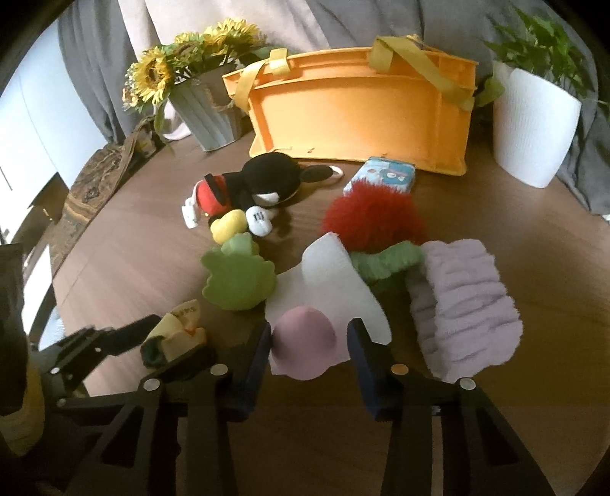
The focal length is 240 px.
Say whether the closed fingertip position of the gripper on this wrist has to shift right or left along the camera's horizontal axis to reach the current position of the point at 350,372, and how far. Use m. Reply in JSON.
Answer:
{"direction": "right", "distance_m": 0.025}

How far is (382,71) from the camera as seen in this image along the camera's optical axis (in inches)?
6.03

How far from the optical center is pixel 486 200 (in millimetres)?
198

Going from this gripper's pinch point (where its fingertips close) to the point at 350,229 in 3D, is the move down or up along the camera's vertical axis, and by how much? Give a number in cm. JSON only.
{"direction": "up", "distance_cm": 5.6}

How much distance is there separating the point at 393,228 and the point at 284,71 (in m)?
0.201

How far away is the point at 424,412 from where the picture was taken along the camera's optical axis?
0.053 meters

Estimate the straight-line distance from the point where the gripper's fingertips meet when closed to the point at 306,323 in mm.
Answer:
20

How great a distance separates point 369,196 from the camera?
5.70 inches

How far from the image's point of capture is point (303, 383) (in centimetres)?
13.4

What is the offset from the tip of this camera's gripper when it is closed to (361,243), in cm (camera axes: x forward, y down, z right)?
(0.4, -4.7, 2.9)

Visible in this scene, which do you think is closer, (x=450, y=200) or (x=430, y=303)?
(x=430, y=303)

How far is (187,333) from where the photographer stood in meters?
0.138

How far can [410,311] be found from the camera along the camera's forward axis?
13.8 centimetres

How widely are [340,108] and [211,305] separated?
0.239 metres

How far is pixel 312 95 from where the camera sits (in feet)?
0.704

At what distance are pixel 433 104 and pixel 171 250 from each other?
0.324 m

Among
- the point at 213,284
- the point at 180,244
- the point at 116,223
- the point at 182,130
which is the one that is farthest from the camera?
the point at 182,130

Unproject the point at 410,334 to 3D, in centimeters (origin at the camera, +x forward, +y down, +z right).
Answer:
(13.9, 4.6, 6.6)

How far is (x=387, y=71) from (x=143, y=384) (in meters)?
0.271

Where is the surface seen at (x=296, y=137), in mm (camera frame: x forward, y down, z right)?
(275, -163, -16)

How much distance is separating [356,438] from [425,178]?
0.840ft

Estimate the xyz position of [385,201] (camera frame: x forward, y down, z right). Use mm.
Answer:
(140, -39, 48)

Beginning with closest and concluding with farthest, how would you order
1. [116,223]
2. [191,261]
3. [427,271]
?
[427,271], [191,261], [116,223]

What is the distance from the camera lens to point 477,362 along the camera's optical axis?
3.41 inches

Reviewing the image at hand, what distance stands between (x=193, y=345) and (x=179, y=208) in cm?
23.3

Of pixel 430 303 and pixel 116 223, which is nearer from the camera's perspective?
pixel 430 303

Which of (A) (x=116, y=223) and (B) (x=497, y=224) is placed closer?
(B) (x=497, y=224)
